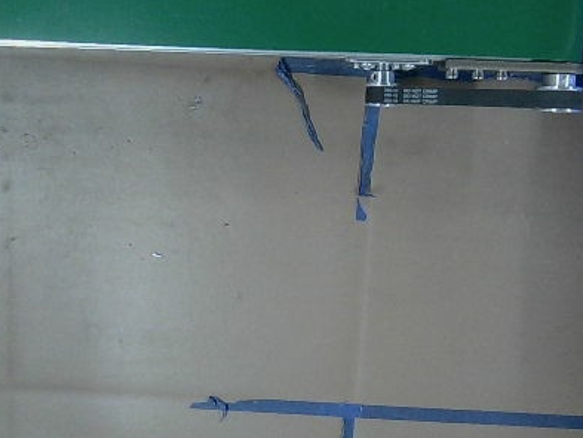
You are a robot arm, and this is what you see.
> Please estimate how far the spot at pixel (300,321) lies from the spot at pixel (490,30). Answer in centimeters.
23.0cm
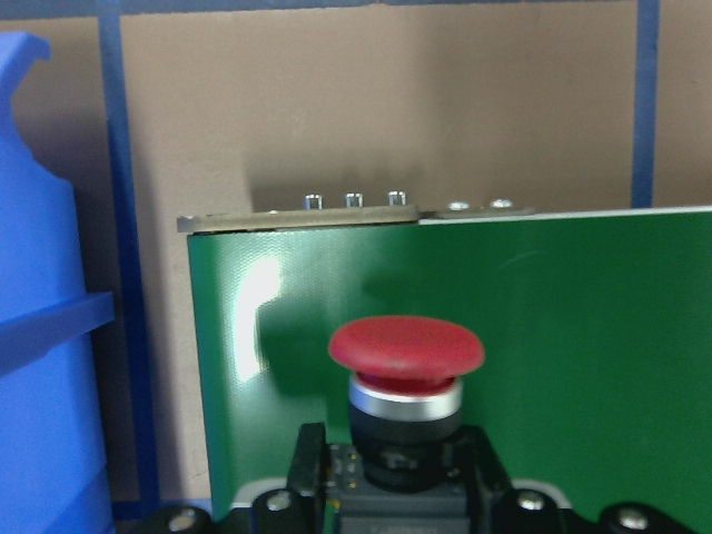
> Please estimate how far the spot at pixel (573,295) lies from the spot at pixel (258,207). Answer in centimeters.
14.0cm
